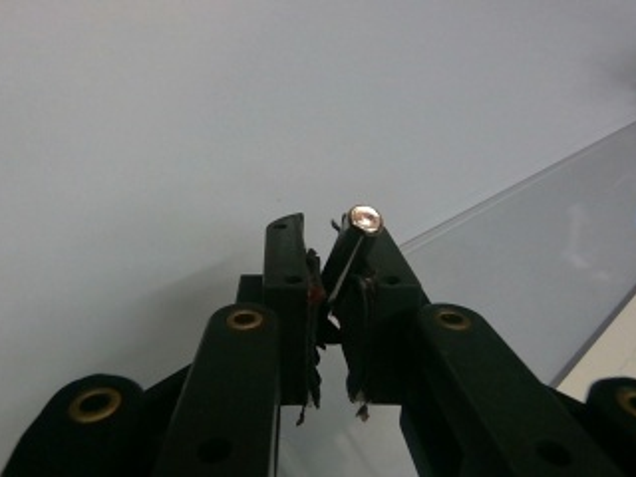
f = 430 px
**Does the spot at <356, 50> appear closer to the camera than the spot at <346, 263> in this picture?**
no

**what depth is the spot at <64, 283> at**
122 mm

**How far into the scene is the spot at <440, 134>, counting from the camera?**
209 mm

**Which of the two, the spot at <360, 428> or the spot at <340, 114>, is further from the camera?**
the spot at <340, 114>

